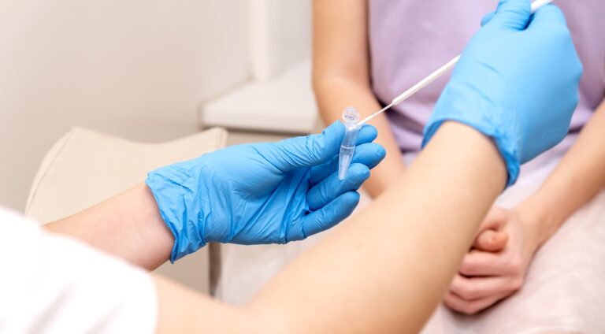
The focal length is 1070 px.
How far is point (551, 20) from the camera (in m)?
0.71
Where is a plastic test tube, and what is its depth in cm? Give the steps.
Position in the image: (348, 140)
Edge pixels: (342, 179), (353, 108)
Size in the image = sqrt((353 - 342)^2 + (179 - 108)^2) = 72 px
Physical size ≈ 5.0 cm
Depth = focal length * physical size / size in the image = 1070 * 5.0 / 72 = 74.3 cm
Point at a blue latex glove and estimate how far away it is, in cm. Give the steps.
Position in the image: (262, 191)
Edge pixels: (161, 212), (383, 157)
Size in the image = sqrt((383 - 161)^2 + (212 - 157)^2) = 229 px
Physical size ≈ 16.5 cm
Depth = focal length * physical size / size in the image = 1070 * 16.5 / 229 = 77.1 cm
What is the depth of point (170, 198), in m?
0.76
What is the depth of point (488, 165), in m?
0.63
